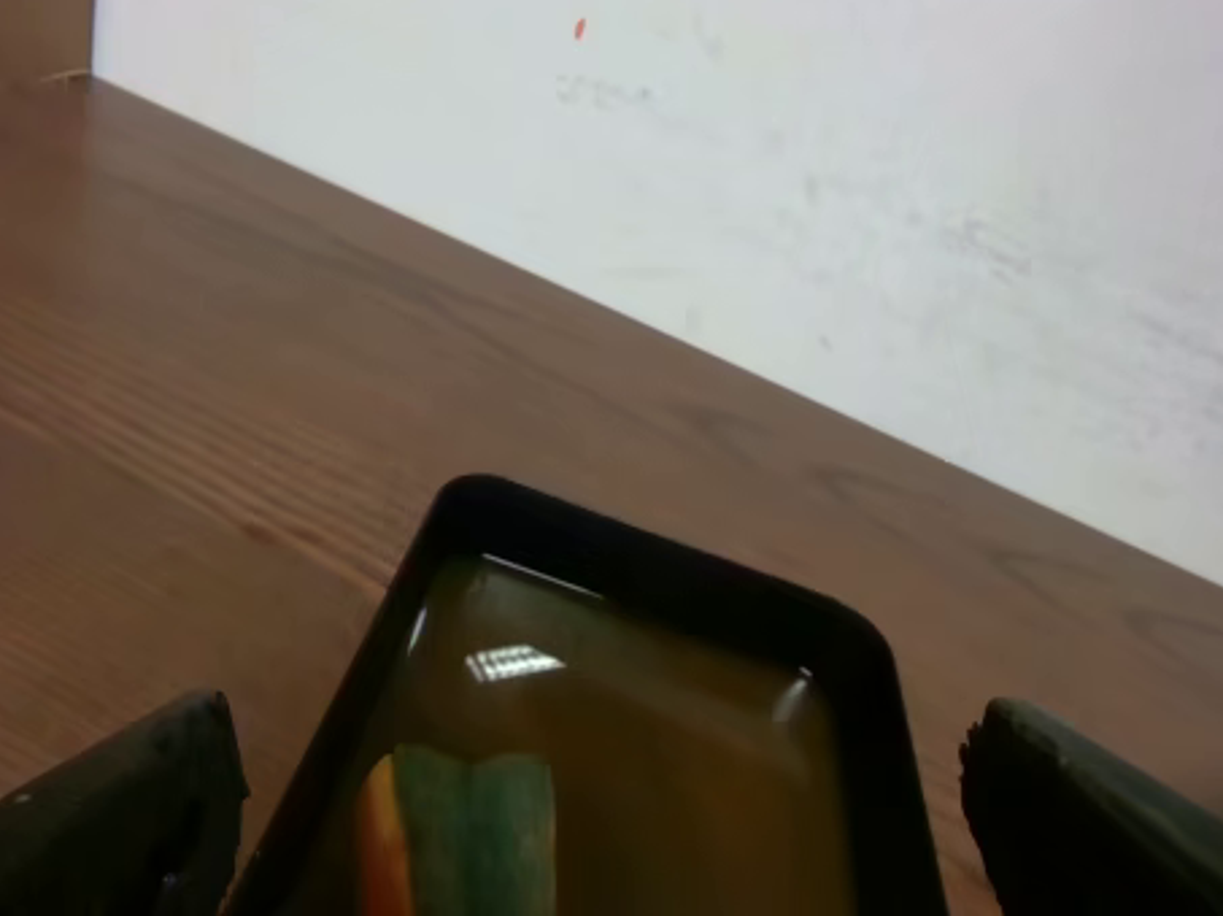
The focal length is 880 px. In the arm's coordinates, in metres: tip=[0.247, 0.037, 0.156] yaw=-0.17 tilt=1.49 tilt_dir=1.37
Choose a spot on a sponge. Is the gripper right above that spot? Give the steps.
Sponge: at (460, 830)
Spot straight below the gripper: below the image
Gap right in the image ~ 0.011 m
Gap up in the image ~ 0.080 m
Image right, in the arm's axes = (cos(yaw), sin(yaw)) = (cos(-0.17), sin(-0.17)) = (0.986, -0.169)
Image up, in the arm's axes = (-sin(yaw), cos(yaw)) = (0.169, 0.986)
Move = gap right * image right + gap up * image up = 0.011 * (0.986, -0.169) + 0.080 * (0.169, 0.986) = (0.024, 0.077) m
Goal = tip + move = (0.247, 0.037) + (0.024, 0.077) = (0.271, 0.114) m
Distance to move = sqrt(0.024**2 + 0.077**2) = 0.081 m
Lined up (within 0.02 m)? 0.081 >= 0.02, so no
